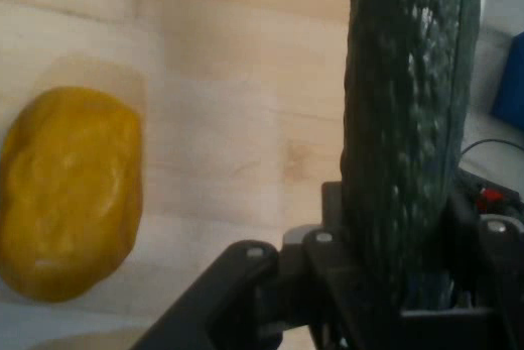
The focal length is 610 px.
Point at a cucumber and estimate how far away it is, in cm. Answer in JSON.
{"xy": [413, 73], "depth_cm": 13.9}
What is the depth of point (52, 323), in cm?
28.5
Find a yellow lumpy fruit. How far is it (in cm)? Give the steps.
Position in the image: (71, 194)
Edges: (60, 302), (80, 87)
Span in the image = sqrt((80 - 60)^2 + (302 - 87)^2) = 216 px
Physical span: about 9.4 cm
Depth = focal length * physical span / span in the image = 610 * 9.4 / 216 = 26.5 cm
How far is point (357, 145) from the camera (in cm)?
14.9
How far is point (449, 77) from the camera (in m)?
0.141
